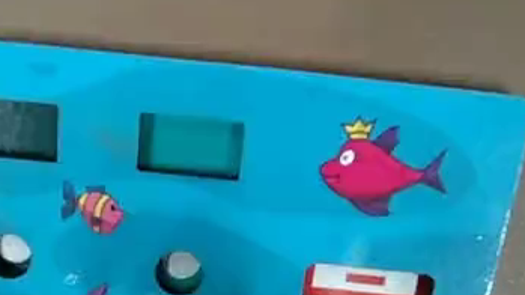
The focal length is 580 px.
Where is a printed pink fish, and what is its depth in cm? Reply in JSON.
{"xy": [98, 206], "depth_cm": 15.9}
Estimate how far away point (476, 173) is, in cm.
15.2
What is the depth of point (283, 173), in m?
0.154
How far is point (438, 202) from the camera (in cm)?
15.5
